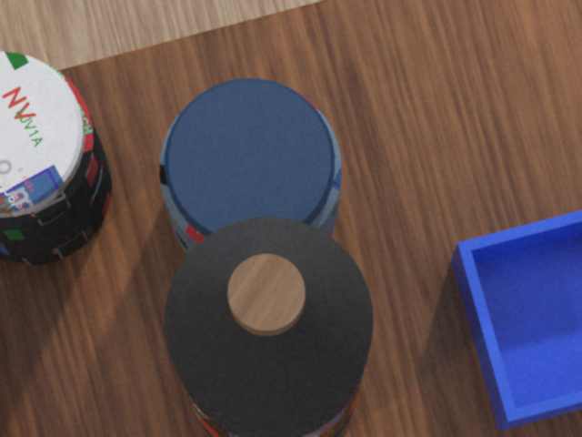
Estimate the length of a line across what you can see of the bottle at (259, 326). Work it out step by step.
Real size ≈ 8.7 cm
Opposite edges: (165, 326), (373, 326)
Size in pixels = 373 − 165 = 208 px
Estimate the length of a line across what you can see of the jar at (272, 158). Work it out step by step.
Real size ≈ 8.8 cm
Opposite edges: (159, 174), (339, 150)
Size in pixels = √((339 − 159)² + (174 − 150)²) = 182 px
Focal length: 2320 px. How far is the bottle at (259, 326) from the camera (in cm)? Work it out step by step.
Distance from the camera = focal length × real size ÷ size in pixels = 2320 × 8.7 ÷ 208 = 97.0 cm
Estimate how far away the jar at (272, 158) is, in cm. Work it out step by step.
Distance from the camera = focal length × real size ÷ size in pixels = 2320 × 8.8 ÷ 182 = 112.2 cm
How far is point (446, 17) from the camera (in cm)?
123.7
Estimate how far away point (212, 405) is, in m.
0.966
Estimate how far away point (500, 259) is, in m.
1.211
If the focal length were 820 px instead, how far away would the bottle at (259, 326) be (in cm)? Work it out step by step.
Distance from the camera = focal length × real size ÷ size in pixels = 820 × 8.7 ÷ 208 = 34.3 cm
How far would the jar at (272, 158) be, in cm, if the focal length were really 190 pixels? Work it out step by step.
Distance from the camera = focal length × real size ÷ size in pixels = 190 × 8.8 ÷ 182 = 9.2 cm
